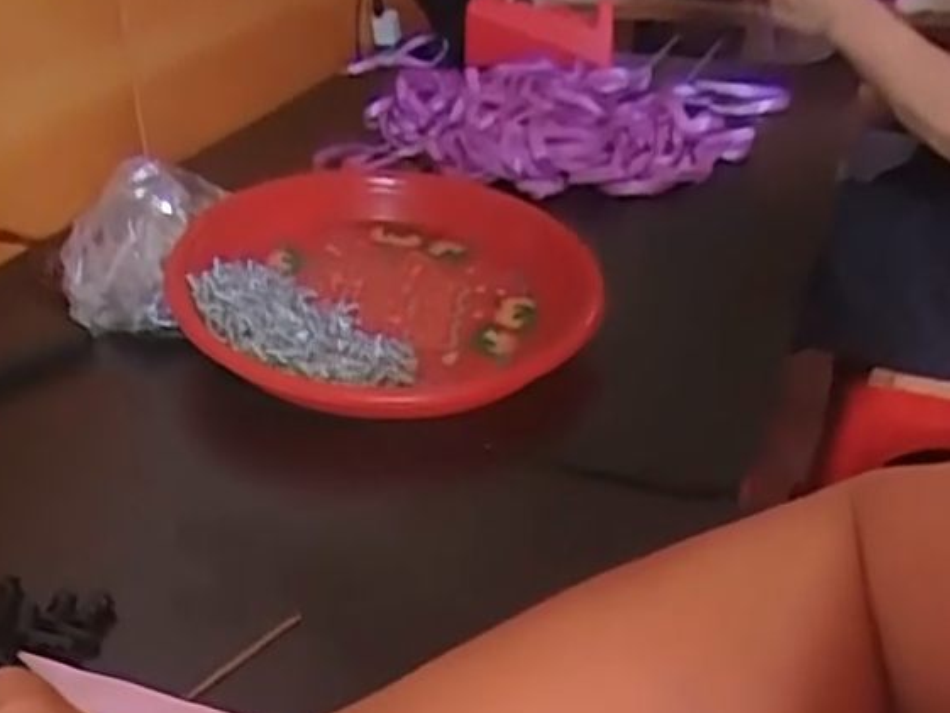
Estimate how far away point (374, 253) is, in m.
0.61
